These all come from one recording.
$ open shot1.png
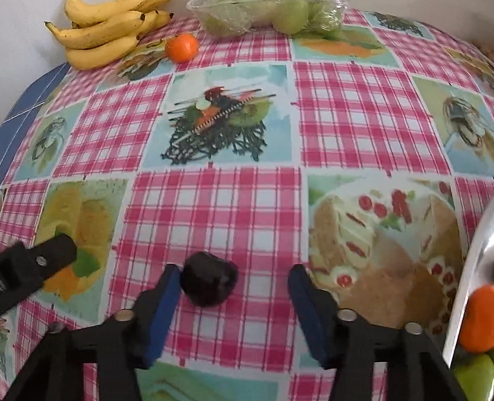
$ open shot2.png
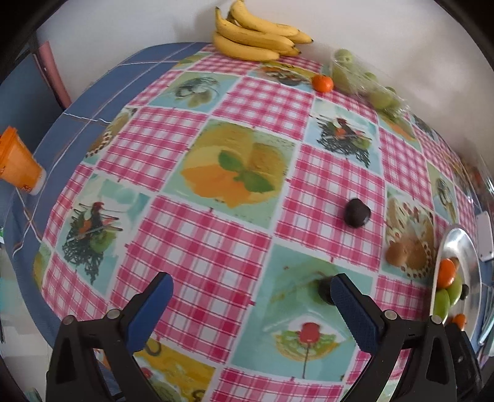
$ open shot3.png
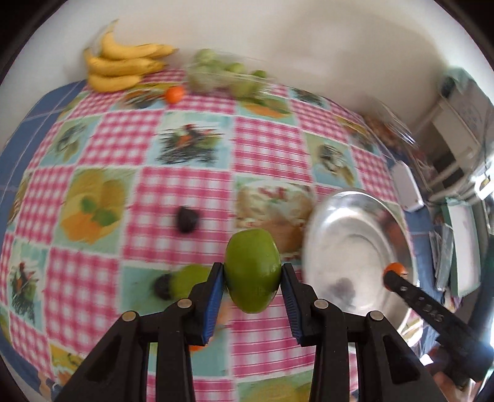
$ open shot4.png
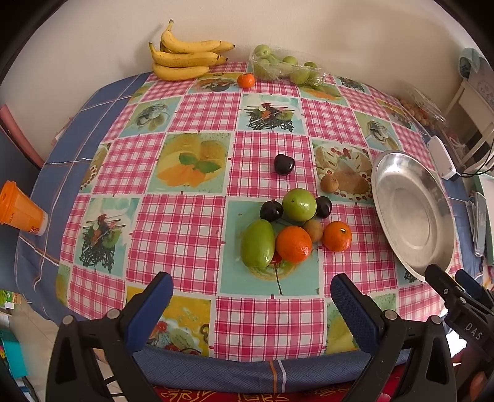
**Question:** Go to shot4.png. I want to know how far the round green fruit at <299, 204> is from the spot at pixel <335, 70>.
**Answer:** 20.0 inches

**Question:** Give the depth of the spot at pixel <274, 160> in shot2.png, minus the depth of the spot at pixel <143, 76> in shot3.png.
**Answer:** -3.7 inches

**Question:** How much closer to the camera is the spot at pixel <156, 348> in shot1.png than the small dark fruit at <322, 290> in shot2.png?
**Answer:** 3.5 inches

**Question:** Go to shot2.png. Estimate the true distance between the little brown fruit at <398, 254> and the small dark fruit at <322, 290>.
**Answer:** 3.6 inches

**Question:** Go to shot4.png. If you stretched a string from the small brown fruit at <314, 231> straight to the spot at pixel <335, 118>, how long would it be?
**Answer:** 10.3 inches

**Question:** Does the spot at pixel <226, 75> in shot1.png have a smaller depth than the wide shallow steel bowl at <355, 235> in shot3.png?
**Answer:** yes

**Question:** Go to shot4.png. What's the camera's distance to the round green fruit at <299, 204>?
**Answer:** 7.7 inches

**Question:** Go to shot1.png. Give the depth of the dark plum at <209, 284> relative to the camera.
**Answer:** 4.3 inches

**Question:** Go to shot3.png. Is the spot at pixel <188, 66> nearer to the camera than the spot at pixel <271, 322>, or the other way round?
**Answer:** the spot at pixel <271, 322>

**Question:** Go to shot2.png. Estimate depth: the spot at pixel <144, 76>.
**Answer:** 10.7 inches

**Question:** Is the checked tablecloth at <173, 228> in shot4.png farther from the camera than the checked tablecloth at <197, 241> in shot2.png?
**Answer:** yes

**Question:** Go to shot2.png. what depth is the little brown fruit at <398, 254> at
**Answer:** 5.9 inches

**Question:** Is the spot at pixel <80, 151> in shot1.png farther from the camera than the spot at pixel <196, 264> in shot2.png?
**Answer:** yes

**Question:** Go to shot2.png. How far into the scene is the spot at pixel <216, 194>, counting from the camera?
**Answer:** 7.1 inches

